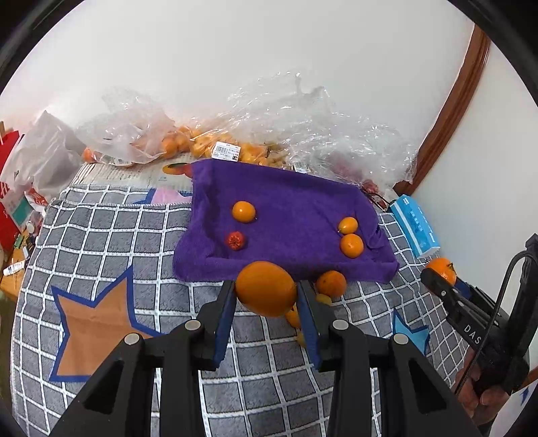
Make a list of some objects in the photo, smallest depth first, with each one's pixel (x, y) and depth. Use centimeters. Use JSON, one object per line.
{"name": "clear plastic bag", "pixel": [135, 128], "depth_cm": 22.2}
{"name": "red fruit", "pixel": [235, 240], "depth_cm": 26.5}
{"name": "purple towel", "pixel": [294, 228], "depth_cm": 33.7}
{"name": "blue tissue pack", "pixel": [423, 242], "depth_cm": 37.6}
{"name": "clear plastic bag", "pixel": [273, 123], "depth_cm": 38.8}

